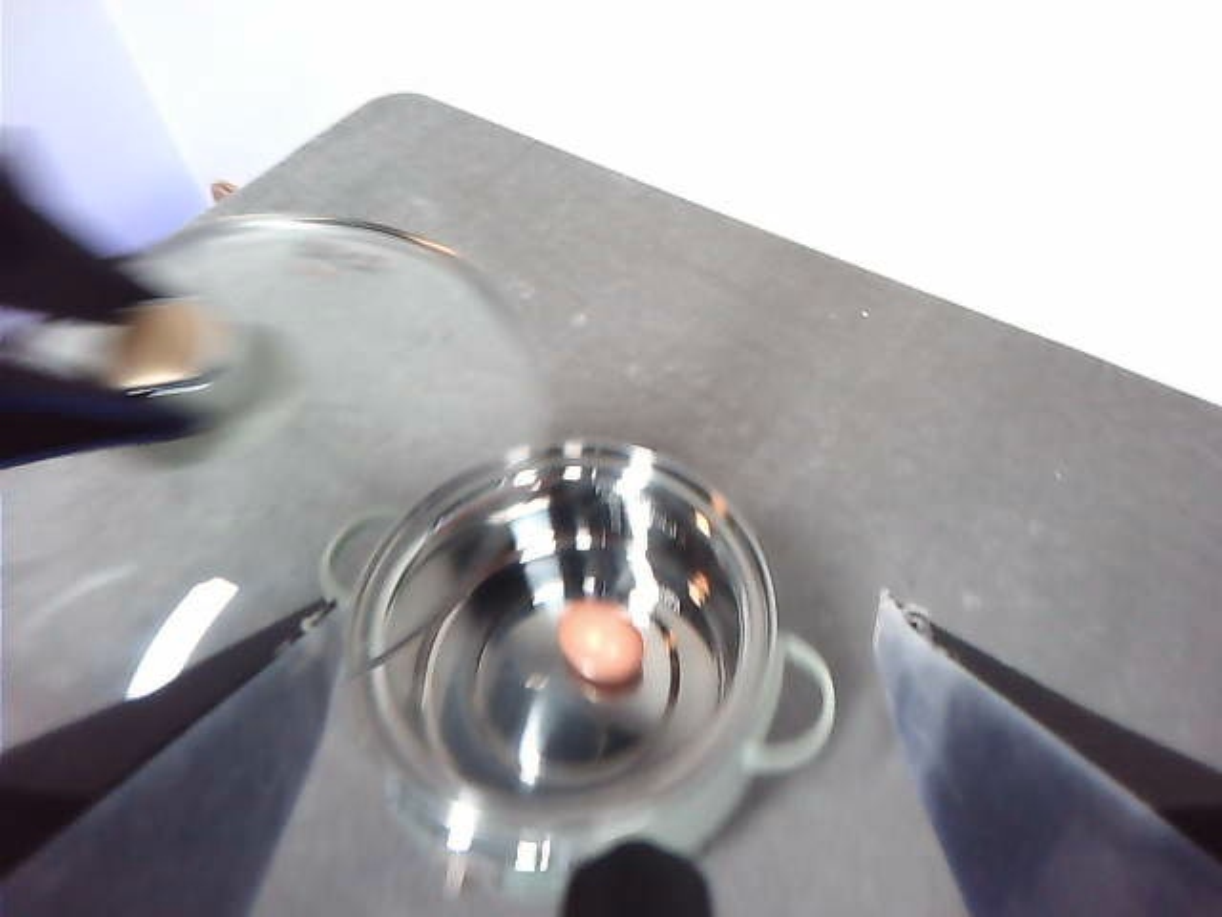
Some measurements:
### will need to grip the egg at <600, 640>, how wide is it
Answer in metres. No need to be exact.
0.05

### Give the depth of the egg at <600, 640> relative to the camera. Answer in metres. No need to be exact.
0.53

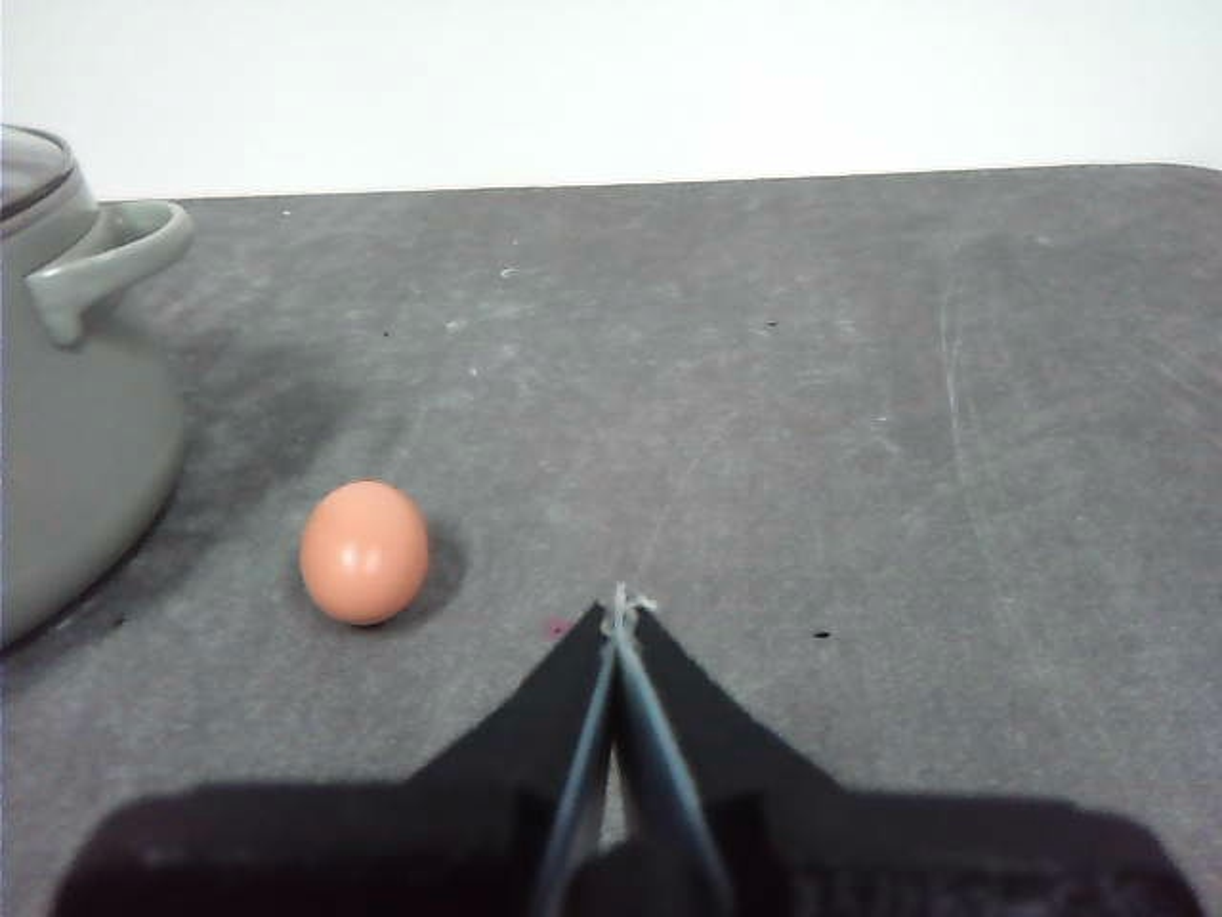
### Give the depth of the lid at <41, 163> relative to the camera. Answer in metres. No need to be exact.
0.32

